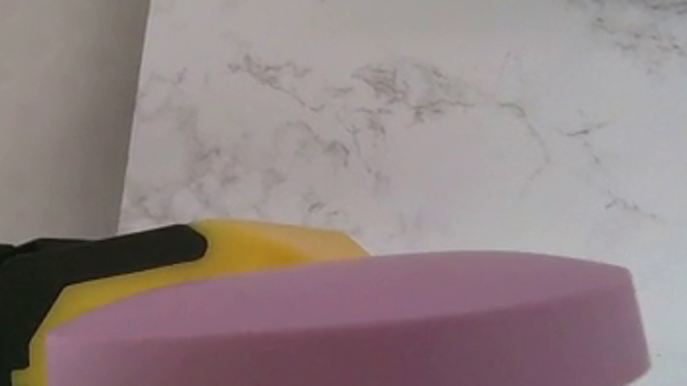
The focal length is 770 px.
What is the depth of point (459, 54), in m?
0.45
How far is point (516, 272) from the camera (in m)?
0.07
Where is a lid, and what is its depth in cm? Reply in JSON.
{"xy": [436, 339], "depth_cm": 5.4}
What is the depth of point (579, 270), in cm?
6.5
